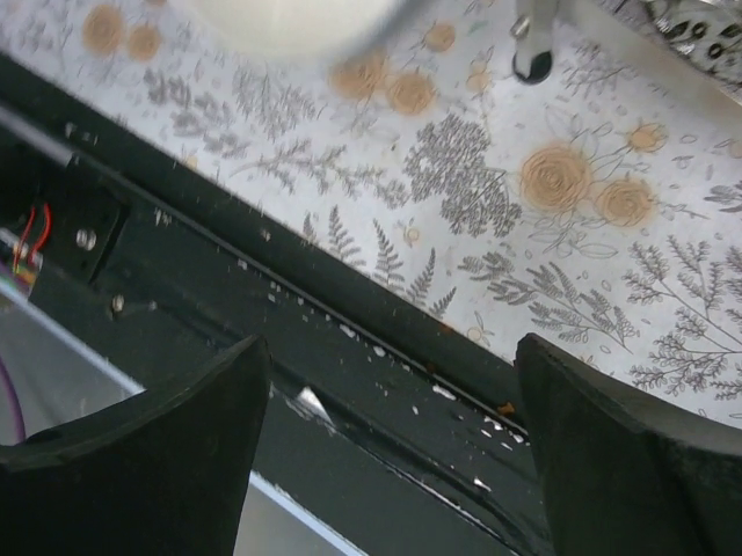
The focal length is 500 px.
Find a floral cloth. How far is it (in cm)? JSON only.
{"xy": [554, 209], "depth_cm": 29.7}
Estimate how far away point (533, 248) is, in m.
0.300
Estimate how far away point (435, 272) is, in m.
0.315
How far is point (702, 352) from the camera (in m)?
0.276
